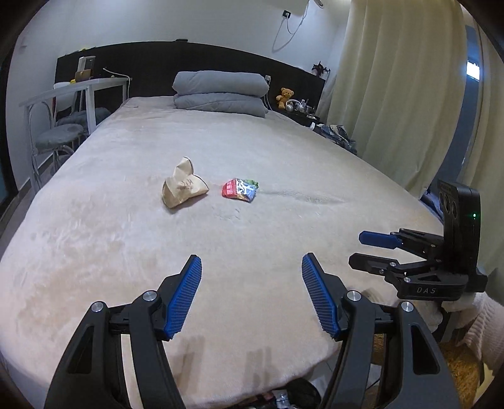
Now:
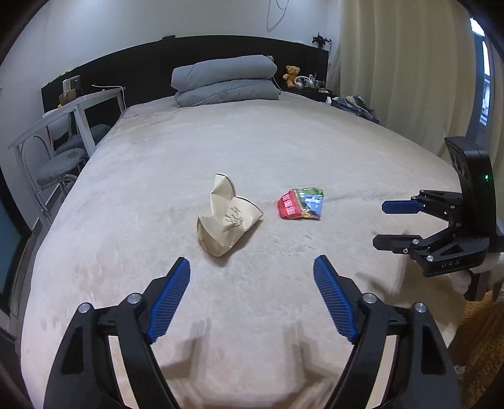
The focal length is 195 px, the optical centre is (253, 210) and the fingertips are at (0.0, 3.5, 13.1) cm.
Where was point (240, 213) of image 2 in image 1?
[192, 184]
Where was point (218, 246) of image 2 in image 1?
[172, 198]
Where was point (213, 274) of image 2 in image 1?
[165, 217]
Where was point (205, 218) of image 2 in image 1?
[168, 178]
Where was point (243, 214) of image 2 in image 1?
[194, 185]
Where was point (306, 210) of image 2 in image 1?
[241, 193]
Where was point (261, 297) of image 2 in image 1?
[191, 236]
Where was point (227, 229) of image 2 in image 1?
[180, 188]
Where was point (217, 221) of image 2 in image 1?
[175, 181]
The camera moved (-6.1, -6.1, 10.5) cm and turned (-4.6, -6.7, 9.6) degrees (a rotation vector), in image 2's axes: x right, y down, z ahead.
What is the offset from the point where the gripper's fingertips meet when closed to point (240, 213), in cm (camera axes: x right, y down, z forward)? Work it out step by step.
Same point in image 1: (192, 184)
Lens distortion: small
Corrected for the turn = (192, 184) rotated by (4.6, 6.7, -9.6) degrees = (211, 177)
Shift in y = 177 - 213 = -36 px
Pixels from centre = 177 - 210 = -33 px
Depth = (focal length * move down - pixels from centre * move ahead) / shift = (195 * (-6.1) - (-33) * 10.5) / (-36) = (-1189.5 - (-346.5)) / (-36) = -843 / (-36) = 23.4 cm
Right of the camera = (x - centre x) * depth / focal length = (240 - 253) * 23.4 / 195 = -1.6 cm
Down from the camera = (y - centre y) * depth / focal length = (213 - 210) * 23.4 / 195 = 0.4 cm
Offset = (right, down, depth) - fingertips = (-1.6, 0.4, 23.4) - (0.0, 3.5, 13.1) = (-1.6, -3.1, 10.3) cm
Would the fingertips close on that exact spot? no
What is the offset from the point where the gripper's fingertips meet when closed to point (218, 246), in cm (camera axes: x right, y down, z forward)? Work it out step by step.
Same point in image 1: (172, 198)
Lens distortion: small
Corrected for the turn = (172, 198) rotated by (4.6, 6.7, -9.6) degrees = (195, 194)
Shift in y = 194 - 246 = -52 px
Pixels from centre = 194 - 210 = -16 px
Depth = (focal length * move down - pixels from centre * move ahead) / shift = (195 * (-6.1) - (-16) * 10.5) / (-52) = (-1189.5 - (-168)) / (-52) = -1021.5 / (-52) = 19.6 cm
Right of the camera ≈ -3.6 cm
Down from the camera ≈ 3.8 cm
Offset = (right, down, depth) - fingertips = (-3.6, 3.8, 19.6) - (0.0, 3.5, 13.1) = (-3.6, 0.3, 6.5) cm
Would the fingertips close on that exact spot? no
